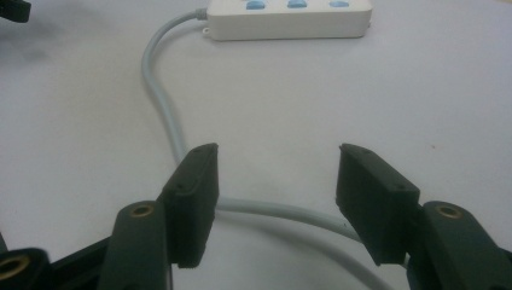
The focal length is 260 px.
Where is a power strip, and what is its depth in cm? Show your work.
Pixel: (242, 19)
Endpoints: (208, 20), (370, 20)
Size in the image = 370 - 208 = 162 px
Physical size: about 16.2 cm
Depth = focal length * physical size / size in the image = 260 * 16.2 / 162 = 26.0 cm
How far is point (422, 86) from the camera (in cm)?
22.0
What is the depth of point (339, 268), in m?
0.133
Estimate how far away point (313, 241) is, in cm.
14.3
